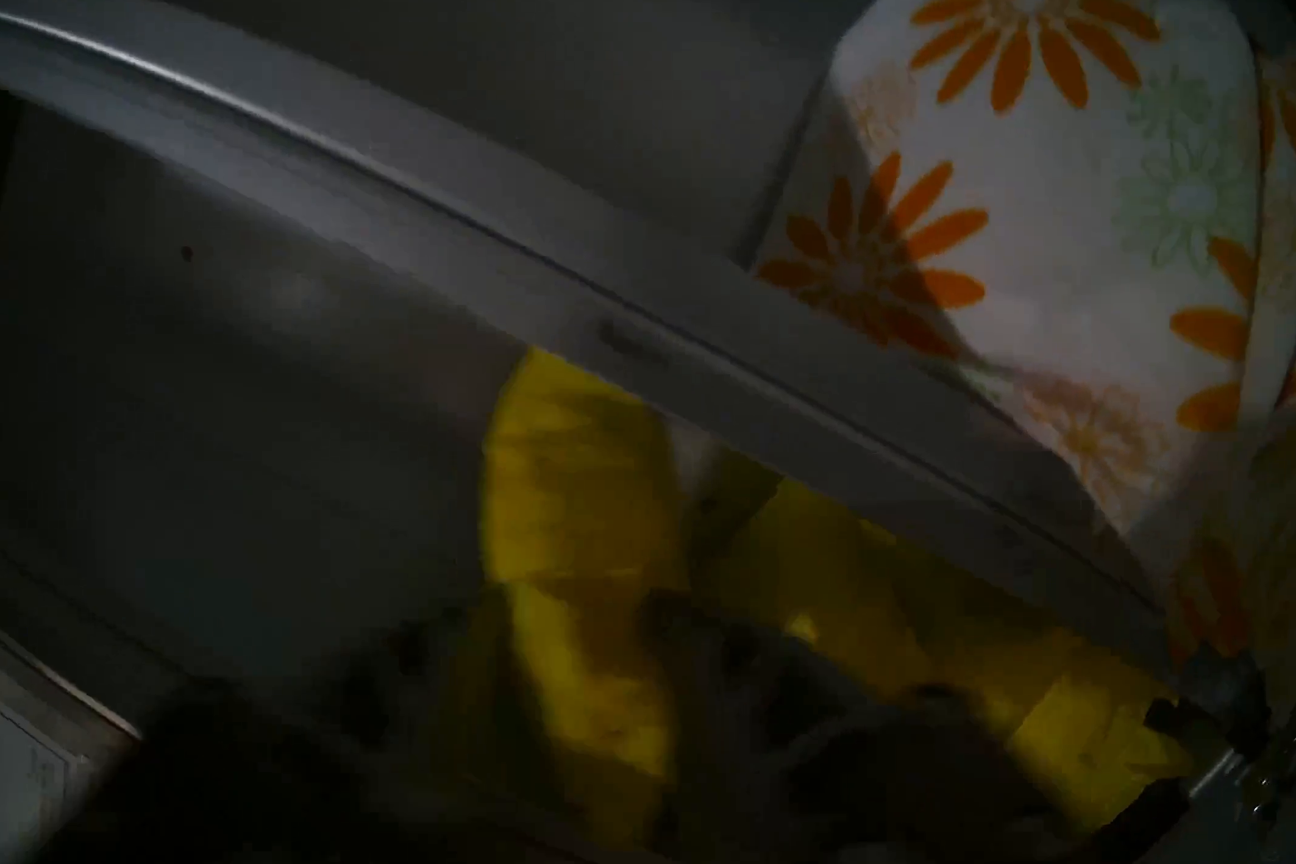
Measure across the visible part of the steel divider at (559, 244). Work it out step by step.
Physical span ≈ 2.5 cm
Edge pixels: (514, 338), (586, 192)
Apparent span = √((586 − 514)² + (338 − 192)²) = 163 px
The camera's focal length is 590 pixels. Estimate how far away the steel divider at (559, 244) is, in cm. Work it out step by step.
Distance from the camera = focal length × physical span / apparent span = 590 × 2.5 / 163 = 9.0 cm
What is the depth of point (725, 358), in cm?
9.1
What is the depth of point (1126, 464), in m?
0.073
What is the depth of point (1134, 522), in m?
0.070
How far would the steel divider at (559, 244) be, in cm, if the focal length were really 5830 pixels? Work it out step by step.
Distance from the camera = focal length × physical span / apparent span = 5830 × 2.5 / 163 = 89.4 cm
